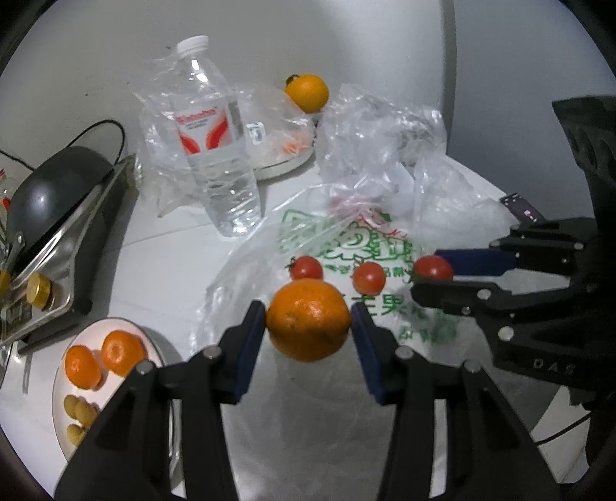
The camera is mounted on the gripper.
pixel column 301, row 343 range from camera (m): 0.104
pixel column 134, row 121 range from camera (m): 0.381
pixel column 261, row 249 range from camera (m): 0.202
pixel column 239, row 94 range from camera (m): 0.274
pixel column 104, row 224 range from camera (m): 0.288
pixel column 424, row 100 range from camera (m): 0.610
